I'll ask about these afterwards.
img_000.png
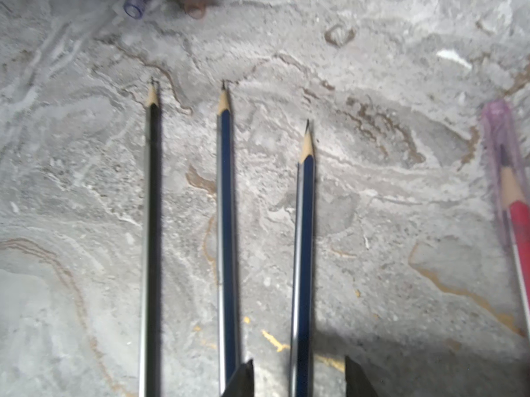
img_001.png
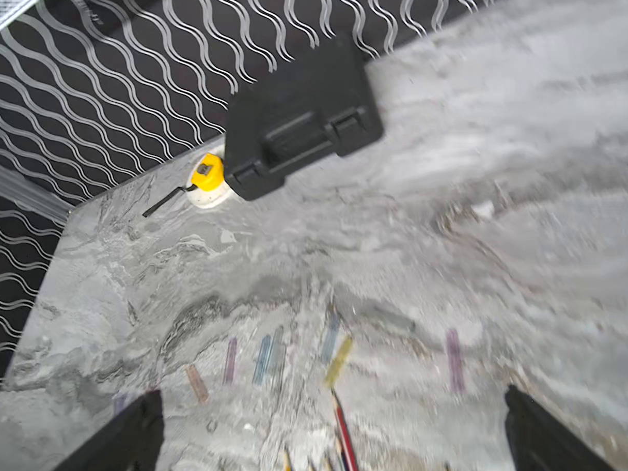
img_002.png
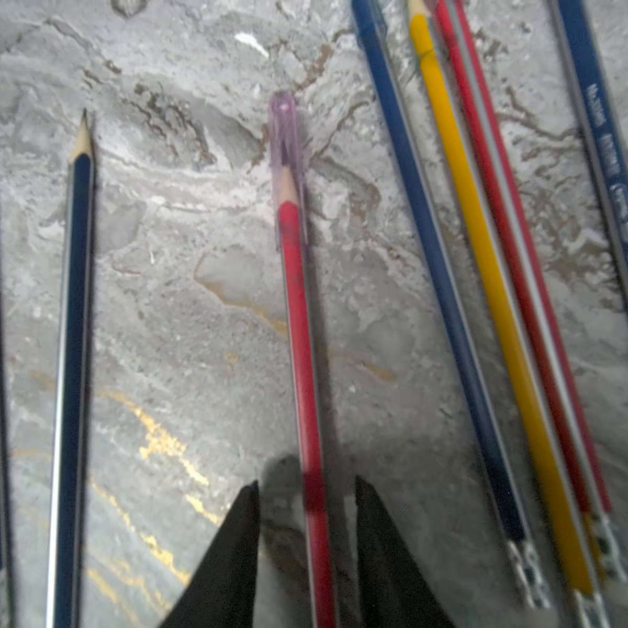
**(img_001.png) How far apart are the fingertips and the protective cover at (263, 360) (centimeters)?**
34.0 centimetres, roughly.

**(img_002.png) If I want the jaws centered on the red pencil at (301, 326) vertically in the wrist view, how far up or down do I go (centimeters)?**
Move 3.8 centimetres up.

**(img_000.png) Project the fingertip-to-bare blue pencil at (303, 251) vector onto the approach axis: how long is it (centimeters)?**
3.5 centimetres more.

